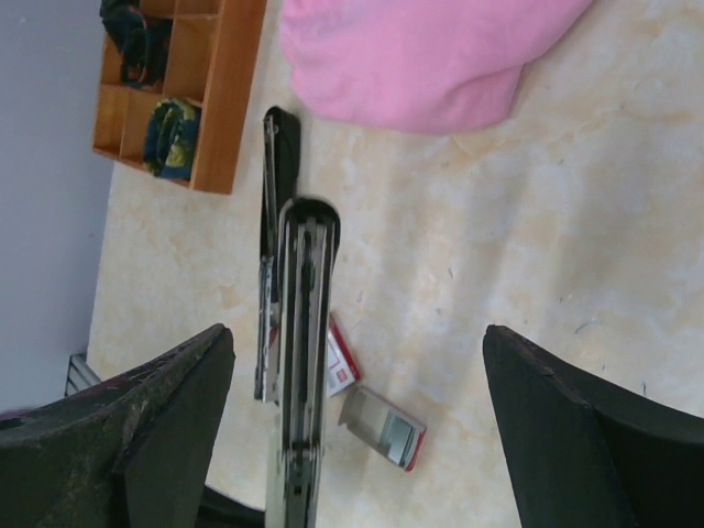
To center on the pink cloth seen at (407,65), the arm must translate right.
Along where the gripper points, the separation between its tips and the pink cloth seen at (407,65) is two hundred forty-three millimetres.
